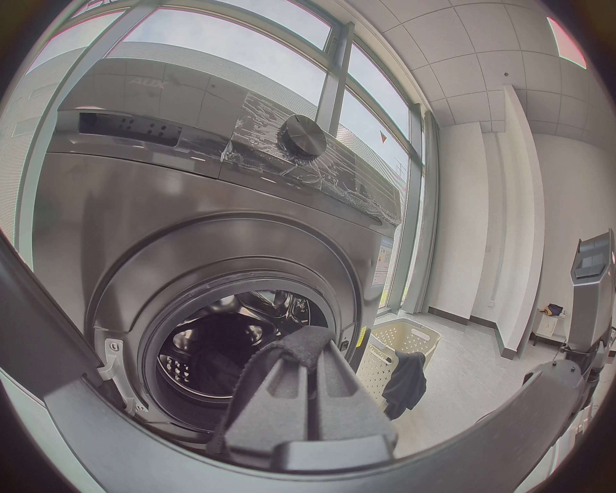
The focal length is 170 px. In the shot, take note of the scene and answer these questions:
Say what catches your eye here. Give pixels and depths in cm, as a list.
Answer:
- dark garment [291,344]: 6.6 cm
- drum [212,360]: 35.6 cm

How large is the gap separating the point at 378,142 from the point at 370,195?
1.52 metres

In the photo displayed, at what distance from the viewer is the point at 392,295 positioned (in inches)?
69.46

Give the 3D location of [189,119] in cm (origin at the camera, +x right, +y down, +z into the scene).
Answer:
(-10.5, -11.4, 10.8)

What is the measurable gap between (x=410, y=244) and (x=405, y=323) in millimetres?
1340

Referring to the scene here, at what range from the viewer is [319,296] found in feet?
0.82

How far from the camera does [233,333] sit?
18.05 inches

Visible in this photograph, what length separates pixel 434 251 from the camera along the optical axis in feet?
6.23

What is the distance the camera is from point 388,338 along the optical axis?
2.449 ft

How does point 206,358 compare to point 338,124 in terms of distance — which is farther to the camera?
point 338,124

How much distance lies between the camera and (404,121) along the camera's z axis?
1665 millimetres

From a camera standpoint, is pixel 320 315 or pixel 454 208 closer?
pixel 320 315

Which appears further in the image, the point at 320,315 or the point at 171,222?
the point at 320,315

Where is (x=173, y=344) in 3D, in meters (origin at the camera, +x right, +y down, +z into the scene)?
(-0.378, 0.278, 0.356)

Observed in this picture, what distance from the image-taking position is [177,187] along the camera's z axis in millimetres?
123

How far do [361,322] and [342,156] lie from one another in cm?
32.2

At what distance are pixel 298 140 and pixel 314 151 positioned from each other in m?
0.02

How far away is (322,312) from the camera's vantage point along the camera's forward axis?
0.26 metres
